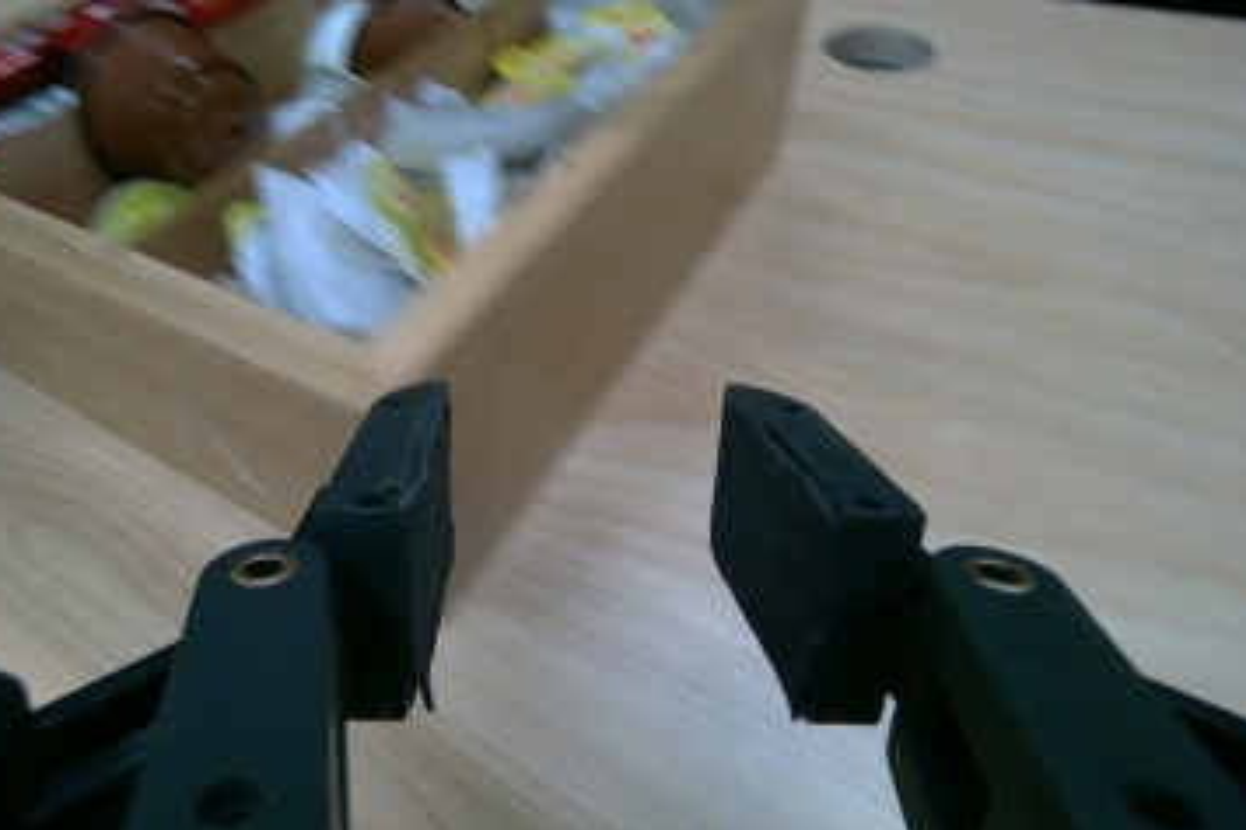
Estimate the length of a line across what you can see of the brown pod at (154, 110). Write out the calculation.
True size ≈ 4.6 cm
Edge pixels: (101, 164), (215, 50)
Apparent size = √((215 − 101)² + (164 − 50)²) = 161 px
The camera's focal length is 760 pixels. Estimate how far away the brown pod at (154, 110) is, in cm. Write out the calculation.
Distance = focal length × true size / apparent size = 760 × 4.6 / 161 = 21.7 cm
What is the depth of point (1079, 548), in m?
0.180
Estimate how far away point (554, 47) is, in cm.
24.5
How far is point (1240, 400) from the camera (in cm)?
20.5
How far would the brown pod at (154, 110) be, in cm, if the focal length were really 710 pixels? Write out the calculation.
Distance = focal length × true size / apparent size = 710 × 4.6 / 161 = 20.3 cm
